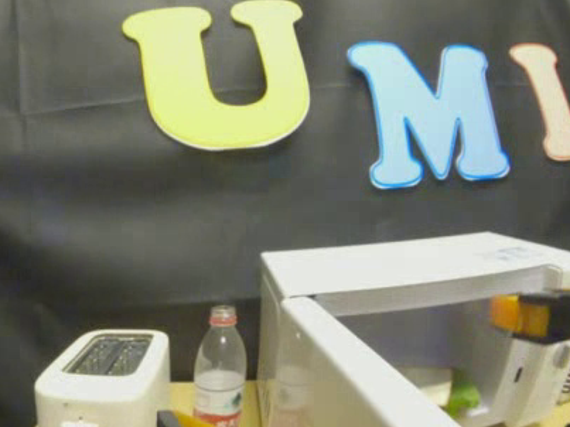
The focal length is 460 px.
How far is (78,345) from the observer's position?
53.7 cm

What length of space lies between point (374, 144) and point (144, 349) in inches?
24.15

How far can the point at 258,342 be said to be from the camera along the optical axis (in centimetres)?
82.7

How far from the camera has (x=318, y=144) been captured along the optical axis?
0.869 meters

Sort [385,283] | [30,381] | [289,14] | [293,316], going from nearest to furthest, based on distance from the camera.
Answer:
[293,316] < [385,283] < [30,381] < [289,14]

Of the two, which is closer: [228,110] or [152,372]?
[152,372]

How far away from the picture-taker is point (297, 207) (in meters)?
0.856

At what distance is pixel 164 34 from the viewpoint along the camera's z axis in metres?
0.815

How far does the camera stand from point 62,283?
73.6 cm

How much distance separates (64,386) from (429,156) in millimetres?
821

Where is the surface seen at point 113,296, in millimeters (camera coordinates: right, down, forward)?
(-303, 172, 763)

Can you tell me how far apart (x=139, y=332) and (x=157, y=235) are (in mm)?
236

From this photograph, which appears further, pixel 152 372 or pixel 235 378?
pixel 235 378

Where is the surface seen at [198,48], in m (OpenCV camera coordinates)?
(-0.141, -0.360, 0.826)

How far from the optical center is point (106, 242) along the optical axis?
75.6cm

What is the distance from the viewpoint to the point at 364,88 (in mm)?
901

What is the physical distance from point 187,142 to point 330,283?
1.353 feet

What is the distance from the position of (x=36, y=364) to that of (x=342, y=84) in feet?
2.879

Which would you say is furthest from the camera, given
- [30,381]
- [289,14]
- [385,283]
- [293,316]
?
[289,14]

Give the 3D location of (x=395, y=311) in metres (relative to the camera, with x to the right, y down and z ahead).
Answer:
(0.134, 0.116, 0.495)

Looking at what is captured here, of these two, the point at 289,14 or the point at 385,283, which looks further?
the point at 289,14

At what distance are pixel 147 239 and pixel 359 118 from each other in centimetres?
49.6

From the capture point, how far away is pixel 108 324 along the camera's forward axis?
2.509 ft
